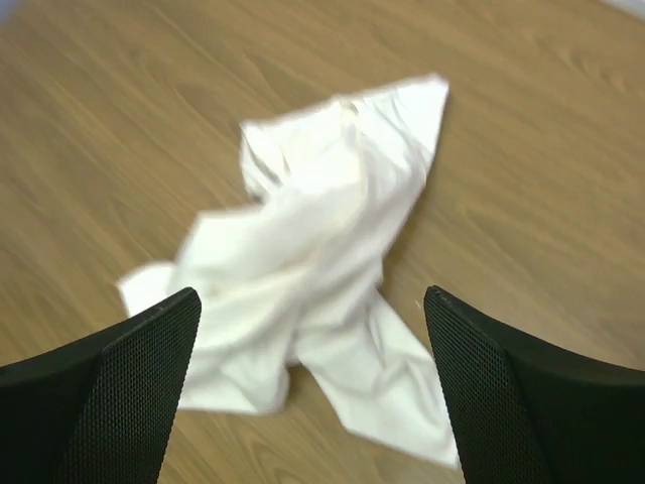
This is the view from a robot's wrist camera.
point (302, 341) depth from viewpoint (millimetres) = 337
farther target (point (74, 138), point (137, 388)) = point (74, 138)
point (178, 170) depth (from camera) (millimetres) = 425
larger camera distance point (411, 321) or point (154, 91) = point (154, 91)
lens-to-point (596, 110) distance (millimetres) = 340
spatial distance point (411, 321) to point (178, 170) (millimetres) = 286
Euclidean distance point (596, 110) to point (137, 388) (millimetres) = 402
